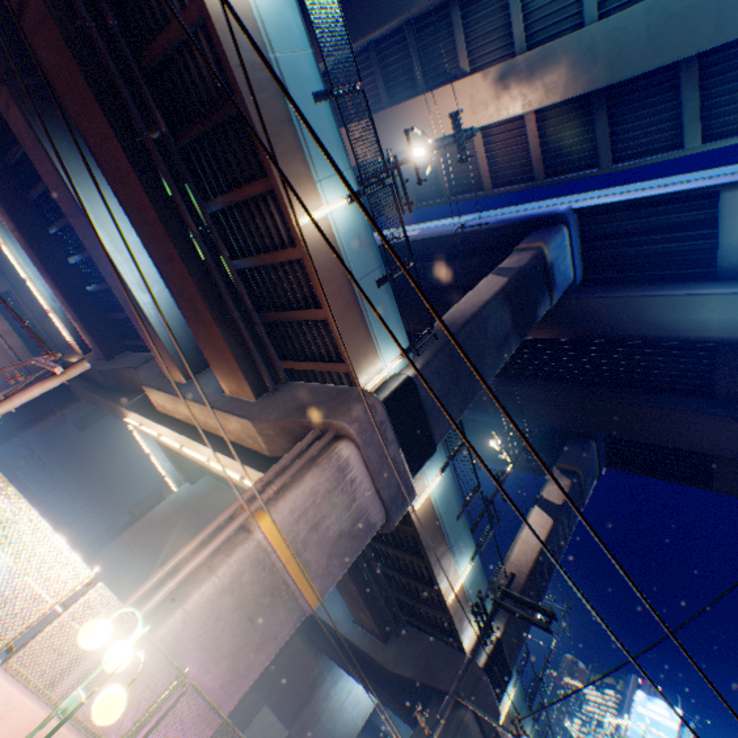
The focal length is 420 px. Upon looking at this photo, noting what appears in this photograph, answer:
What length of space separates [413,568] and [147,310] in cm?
1494

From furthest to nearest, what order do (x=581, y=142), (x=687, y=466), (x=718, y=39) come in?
1. (x=687, y=466)
2. (x=581, y=142)
3. (x=718, y=39)

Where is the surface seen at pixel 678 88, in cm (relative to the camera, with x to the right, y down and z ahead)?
(1182, -1073, 1563)

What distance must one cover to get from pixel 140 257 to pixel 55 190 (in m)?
3.63

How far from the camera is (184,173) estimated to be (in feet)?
36.5

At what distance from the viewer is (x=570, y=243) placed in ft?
69.7

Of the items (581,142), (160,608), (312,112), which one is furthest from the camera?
(581,142)

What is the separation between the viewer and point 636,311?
2062cm

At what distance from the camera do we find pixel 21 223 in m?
21.7

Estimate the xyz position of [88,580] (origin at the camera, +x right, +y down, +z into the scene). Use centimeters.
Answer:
(-364, 273, 556)

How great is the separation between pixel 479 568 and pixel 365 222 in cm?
1528

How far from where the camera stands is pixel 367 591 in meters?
18.7

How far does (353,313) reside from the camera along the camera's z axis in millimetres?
11833

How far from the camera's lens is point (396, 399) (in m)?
12.4

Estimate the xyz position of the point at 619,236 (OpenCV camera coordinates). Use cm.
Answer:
(1258, -668, 2084)

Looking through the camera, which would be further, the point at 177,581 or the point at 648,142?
the point at 648,142

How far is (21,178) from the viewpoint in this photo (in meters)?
21.5

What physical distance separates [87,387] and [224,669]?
2441cm

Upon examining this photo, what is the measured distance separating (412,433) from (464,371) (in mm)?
3490

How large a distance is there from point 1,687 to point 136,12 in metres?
13.0

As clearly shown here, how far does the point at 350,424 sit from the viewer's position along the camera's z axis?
439 inches

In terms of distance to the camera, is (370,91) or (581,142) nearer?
(581,142)
